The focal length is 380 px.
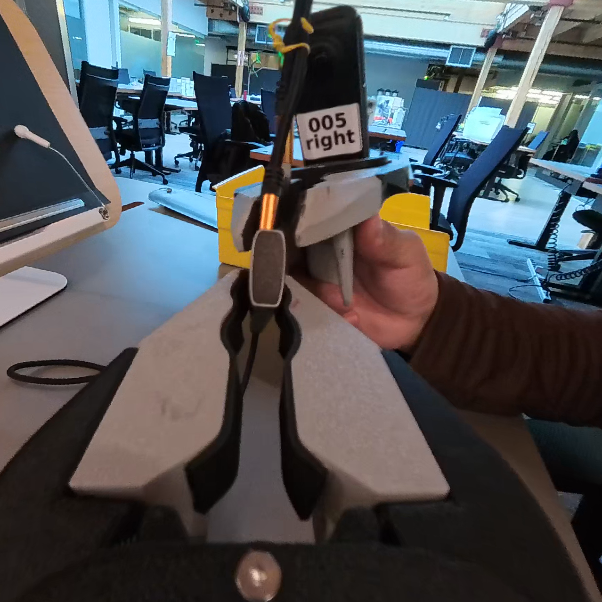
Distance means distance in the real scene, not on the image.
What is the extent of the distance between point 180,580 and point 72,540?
19 mm

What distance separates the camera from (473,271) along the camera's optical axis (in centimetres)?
305.9

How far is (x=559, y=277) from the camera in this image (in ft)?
9.63

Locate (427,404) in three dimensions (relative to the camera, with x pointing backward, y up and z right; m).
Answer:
(-0.083, -0.022, 0.026)

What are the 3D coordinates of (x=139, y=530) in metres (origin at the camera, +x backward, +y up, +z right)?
(-0.058, -0.037, -0.026)

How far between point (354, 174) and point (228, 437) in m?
0.15

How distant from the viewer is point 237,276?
12.4cm

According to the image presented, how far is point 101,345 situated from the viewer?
1.046 feet

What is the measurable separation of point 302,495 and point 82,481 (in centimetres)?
4.0

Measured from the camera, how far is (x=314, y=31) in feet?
0.72

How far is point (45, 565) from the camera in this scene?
1.95 inches

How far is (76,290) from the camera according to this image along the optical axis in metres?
0.39

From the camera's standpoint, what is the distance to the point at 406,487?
0.07 metres

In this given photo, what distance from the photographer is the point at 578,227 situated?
4354mm

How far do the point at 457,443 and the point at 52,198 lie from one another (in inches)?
14.40

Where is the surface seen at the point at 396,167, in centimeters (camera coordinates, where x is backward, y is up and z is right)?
(-18.9, 6.3, 4.4)

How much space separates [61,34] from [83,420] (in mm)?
1081
